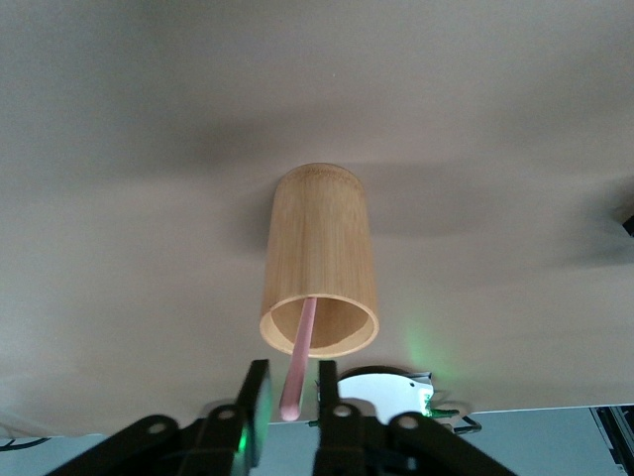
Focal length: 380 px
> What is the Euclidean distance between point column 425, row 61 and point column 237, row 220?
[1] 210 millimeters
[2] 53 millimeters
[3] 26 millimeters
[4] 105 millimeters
1
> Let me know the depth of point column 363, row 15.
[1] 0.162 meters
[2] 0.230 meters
2
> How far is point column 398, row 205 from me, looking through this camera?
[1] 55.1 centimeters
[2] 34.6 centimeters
2
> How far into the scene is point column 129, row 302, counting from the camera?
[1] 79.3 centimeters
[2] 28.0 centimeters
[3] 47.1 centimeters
3
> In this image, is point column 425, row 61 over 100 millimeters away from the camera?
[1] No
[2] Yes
2
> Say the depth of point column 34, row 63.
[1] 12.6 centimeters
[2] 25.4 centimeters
2
